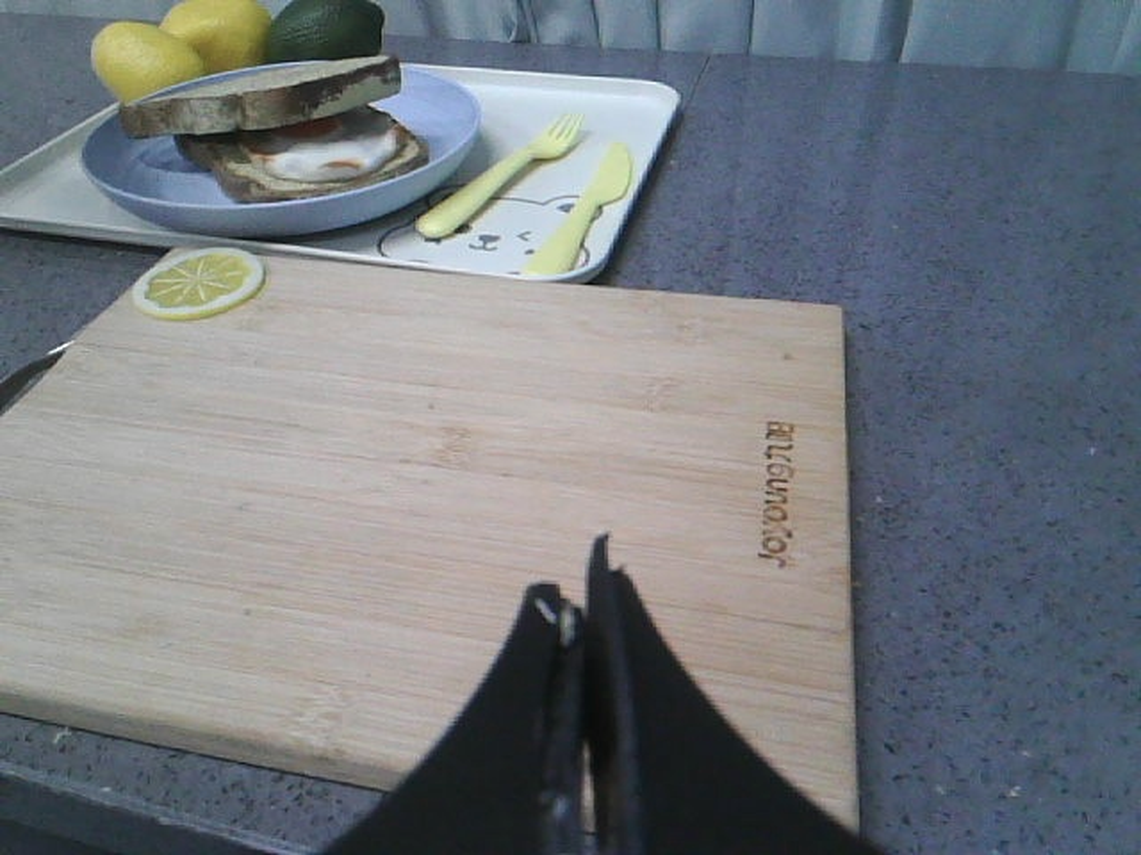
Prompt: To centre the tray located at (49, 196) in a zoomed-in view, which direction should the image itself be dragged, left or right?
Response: right

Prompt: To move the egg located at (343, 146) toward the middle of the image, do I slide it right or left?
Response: right

